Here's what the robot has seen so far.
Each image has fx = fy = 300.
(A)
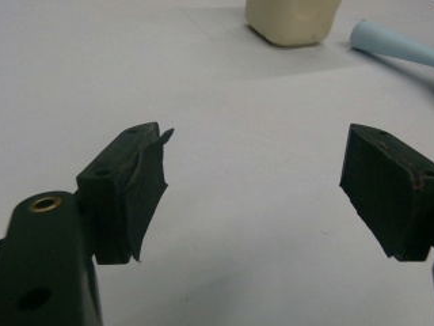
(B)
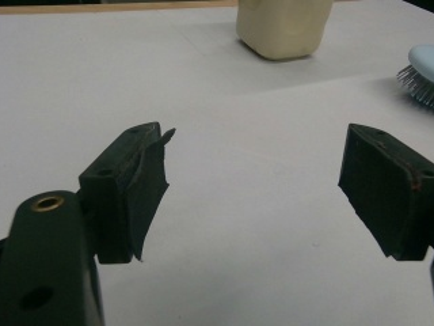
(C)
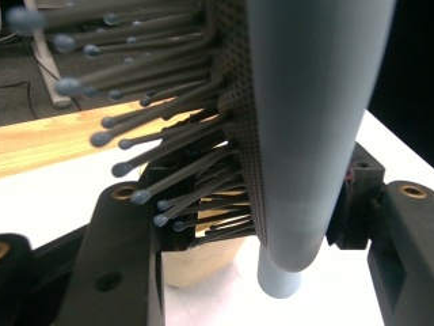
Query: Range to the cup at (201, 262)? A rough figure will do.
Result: About 24 cm
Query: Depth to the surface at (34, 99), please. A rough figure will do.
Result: About 133 cm
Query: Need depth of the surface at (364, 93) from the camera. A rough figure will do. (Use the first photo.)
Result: About 26 cm
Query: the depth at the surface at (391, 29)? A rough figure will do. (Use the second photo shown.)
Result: About 46 cm
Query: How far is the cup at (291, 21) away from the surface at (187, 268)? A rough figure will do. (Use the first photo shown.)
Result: About 26 cm
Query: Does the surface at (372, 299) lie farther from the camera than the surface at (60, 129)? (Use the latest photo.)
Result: Nope
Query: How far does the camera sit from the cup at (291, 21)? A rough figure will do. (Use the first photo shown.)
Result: About 29 cm
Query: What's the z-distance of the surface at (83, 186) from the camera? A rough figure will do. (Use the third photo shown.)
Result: About 33 cm
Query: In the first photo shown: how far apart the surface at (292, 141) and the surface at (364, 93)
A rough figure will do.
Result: About 12 cm
